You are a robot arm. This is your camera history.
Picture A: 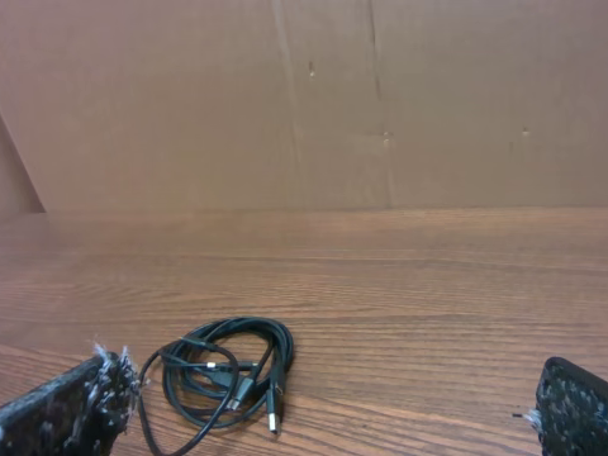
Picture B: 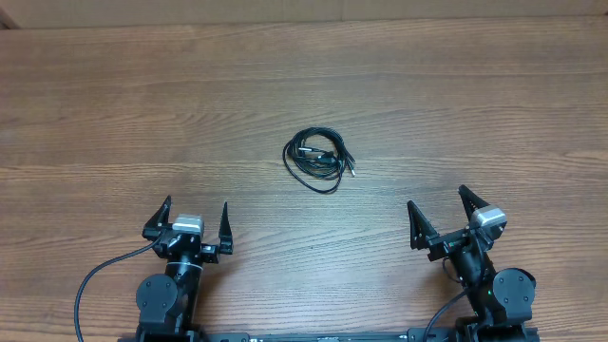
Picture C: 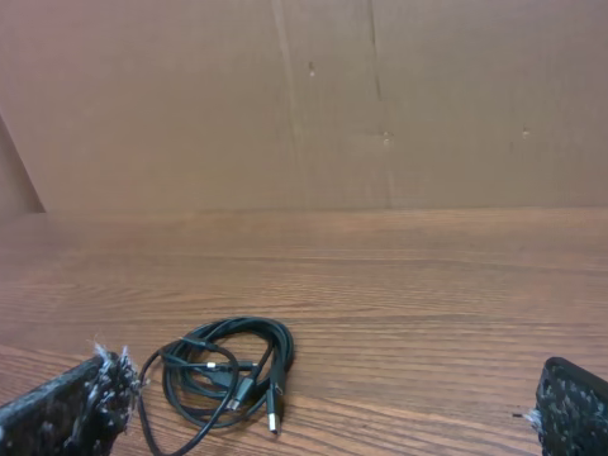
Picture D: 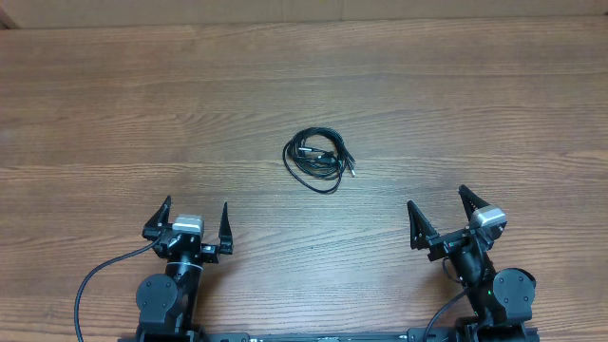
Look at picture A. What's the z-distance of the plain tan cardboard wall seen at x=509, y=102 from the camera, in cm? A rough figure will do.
52 centimetres
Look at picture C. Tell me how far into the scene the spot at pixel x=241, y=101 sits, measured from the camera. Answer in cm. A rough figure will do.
67 centimetres
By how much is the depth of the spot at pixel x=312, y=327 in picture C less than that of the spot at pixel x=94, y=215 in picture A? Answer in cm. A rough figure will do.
49 centimetres
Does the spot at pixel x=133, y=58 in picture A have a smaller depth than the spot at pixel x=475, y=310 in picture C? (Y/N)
N
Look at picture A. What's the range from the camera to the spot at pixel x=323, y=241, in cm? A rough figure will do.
59 centimetres
